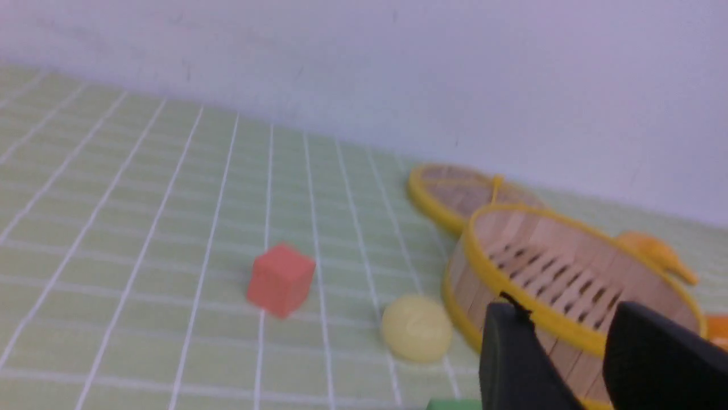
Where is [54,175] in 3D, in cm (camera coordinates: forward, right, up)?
(46.0, -27.8, 3.2)

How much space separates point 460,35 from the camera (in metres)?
0.71

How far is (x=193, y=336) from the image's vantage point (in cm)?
34.4

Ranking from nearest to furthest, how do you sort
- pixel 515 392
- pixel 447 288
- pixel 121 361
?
pixel 515 392 → pixel 121 361 → pixel 447 288

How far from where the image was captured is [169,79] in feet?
2.24

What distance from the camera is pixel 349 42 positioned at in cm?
69.0

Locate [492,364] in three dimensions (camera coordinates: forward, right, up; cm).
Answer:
(10.1, 2.5, -3.0)

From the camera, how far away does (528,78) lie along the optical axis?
75.4 cm

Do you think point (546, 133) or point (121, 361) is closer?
point (121, 361)

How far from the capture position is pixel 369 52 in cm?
70.0

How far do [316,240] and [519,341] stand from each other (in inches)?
16.11

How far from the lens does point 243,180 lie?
0.56 meters

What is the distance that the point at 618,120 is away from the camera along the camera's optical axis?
81.5 centimetres

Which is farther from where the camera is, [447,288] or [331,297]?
[447,288]

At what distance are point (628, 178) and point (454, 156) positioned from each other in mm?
317

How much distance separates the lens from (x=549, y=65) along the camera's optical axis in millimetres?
749

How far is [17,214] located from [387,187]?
0.40 meters

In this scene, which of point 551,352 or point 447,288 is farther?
point 447,288

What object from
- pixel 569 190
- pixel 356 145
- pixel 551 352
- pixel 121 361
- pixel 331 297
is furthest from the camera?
pixel 569 190

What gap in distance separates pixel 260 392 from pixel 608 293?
14.70 inches

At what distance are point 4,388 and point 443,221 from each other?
440 mm

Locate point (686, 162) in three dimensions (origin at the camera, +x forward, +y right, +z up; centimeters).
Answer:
(87.8, 54.4, 8.4)

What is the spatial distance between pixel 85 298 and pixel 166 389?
0.311 ft
